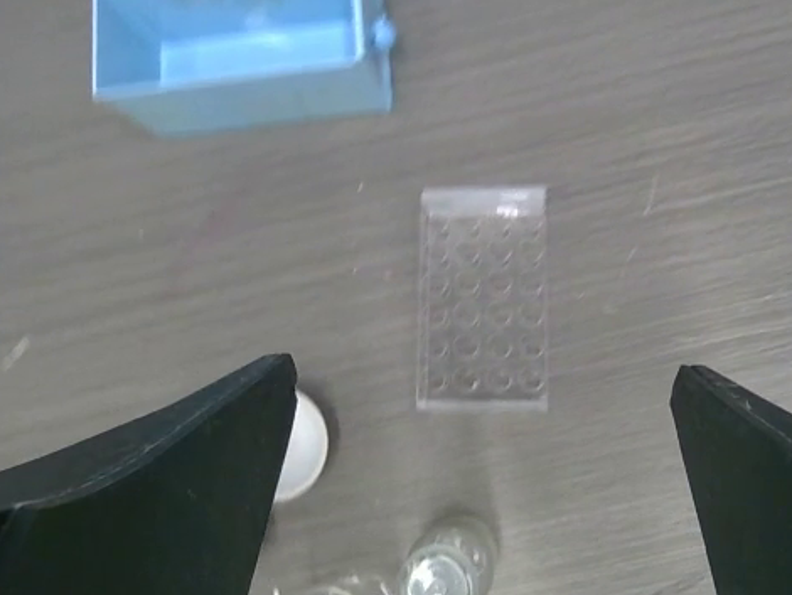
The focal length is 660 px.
Would you say the light-blue divided box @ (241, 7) is less than 100 centimetres from the gripper's fingertips? Answer: yep
